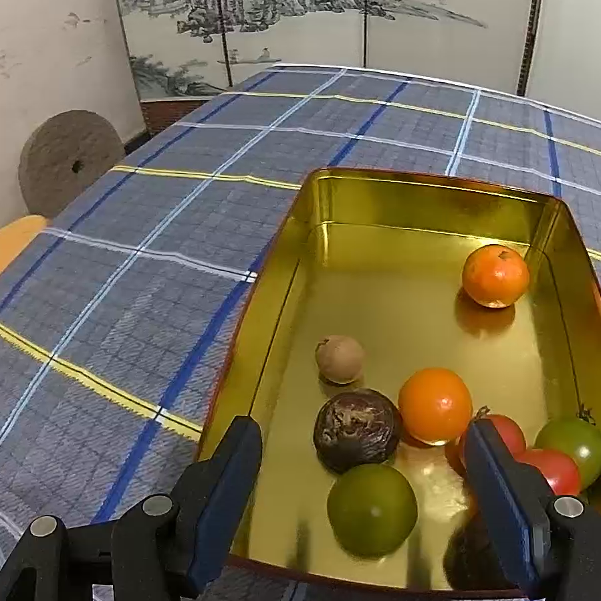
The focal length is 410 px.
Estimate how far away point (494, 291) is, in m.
0.230
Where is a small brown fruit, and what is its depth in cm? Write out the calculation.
Pixel: (339, 358)
Edges: (315, 361), (364, 361)
Span in pixels = 364 - 315 = 49 px
Real span ≈ 2.4 cm
Distance = focal length · real span / span in pixels = 410 · 2.4 / 49 = 20.1 cm
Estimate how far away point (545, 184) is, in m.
0.350
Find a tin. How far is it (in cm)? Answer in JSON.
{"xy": [426, 180], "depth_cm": 26.0}
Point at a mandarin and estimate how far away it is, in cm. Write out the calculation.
Pixel: (495, 275)
Edges: (495, 309), (497, 244)
Span in pixels = √((497 - 495)² + (309 - 244)²) = 65 px
Real span ≈ 3.9 cm
Distance = focal length · real span / span in pixels = 410 · 3.9 / 65 = 24.6 cm
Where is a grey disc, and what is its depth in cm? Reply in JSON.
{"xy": [69, 162], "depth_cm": 114.5}
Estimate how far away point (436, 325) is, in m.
0.241
